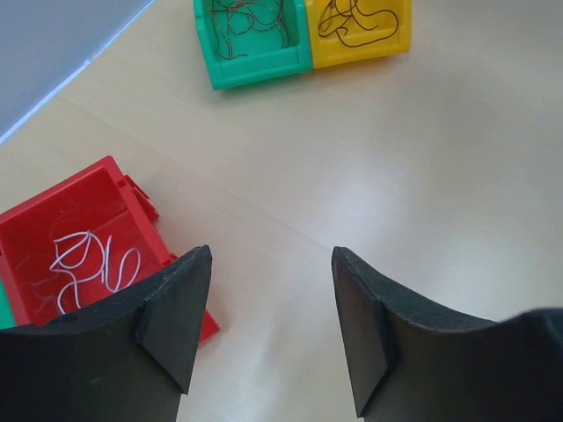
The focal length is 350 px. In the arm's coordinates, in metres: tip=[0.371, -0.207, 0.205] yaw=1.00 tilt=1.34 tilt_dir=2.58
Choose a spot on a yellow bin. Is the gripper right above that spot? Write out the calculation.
Yellow bin: pixel (348, 30)
Spot straight below the gripper: (294, 320)
Error right in the image ≈ 0.077 m
Error up in the image ≈ 0.336 m
Image right, in the arm's axes = (cos(yaw), sin(yaw)) = (cos(1.00), sin(1.00)) = (0.540, 0.841)
Image up, in the arm's axes = (-sin(yaw), cos(yaw)) = (-0.841, 0.540)
Move = error right · image right + error up · image up = 0.077 · (0.540, 0.841) + 0.336 · (-0.841, 0.540) = (-0.241, 0.246) m
New position = tip + move = (0.371, -0.207) + (-0.241, 0.246) = (0.130, 0.039) m
Length of the move = √((-0.241)² + 0.246²) = 0.344 m
Lined up (within 0.02 m)? 0.344 ≥ 0.02, so no
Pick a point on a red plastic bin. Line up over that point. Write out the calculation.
Red plastic bin: pixel (98, 201)
Spot straight below the gripper: (294, 320)
Error right in the image ≈ -0.185 m
Error up in the image ≈ 0.108 m
Image right, in the arm's axes = (cos(yaw), sin(yaw)) = (cos(1.00), sin(1.00)) = (0.540, 0.841)
Image up, in the arm's axes = (-sin(yaw), cos(yaw)) = (-0.841, 0.540)
Move = error right · image right + error up · image up = -0.185 · (0.540, 0.841) + 0.108 · (-0.841, 0.540) = (-0.191, -0.097) m
New position = tip + move = (0.371, -0.207) + (-0.191, -0.097) = (0.180, -0.304) m
Length of the move = √((-0.191)² + (-0.097)²) = 0.214 m
Lined up before moving (within 0.02 m)? 0.214 ≥ 0.02, so no
